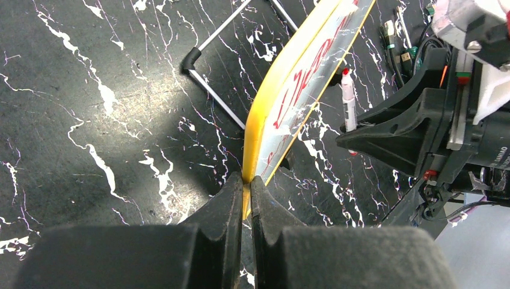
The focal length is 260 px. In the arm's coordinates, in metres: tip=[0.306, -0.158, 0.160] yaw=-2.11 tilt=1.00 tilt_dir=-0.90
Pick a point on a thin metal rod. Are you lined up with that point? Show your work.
Thin metal rod: pixel (193, 73)
Going straight down, the gripper lands at: (182, 167)
Gap right in the image ~ 0.011 m
Gap up in the image ~ 0.100 m
Image right, in the arm's axes = (cos(yaw), sin(yaw)) = (cos(-2.11), sin(-2.11)) = (-0.513, -0.858)
Image up, in the arm's axes = (-sin(yaw), cos(yaw)) = (0.858, -0.513)
Move = gap right * image right + gap up * image up = 0.011 * (-0.513, -0.858) + 0.100 * (0.858, -0.513) = (0.080, -0.061) m
Target = tip + move = (0.306, -0.158) + (0.080, -0.061) = (0.386, -0.219) m
Distance to move = sqrt(0.080**2 + (-0.061)**2) = 0.101 m
Lined up (within 0.02 m)? 0.101 >= 0.02, so no
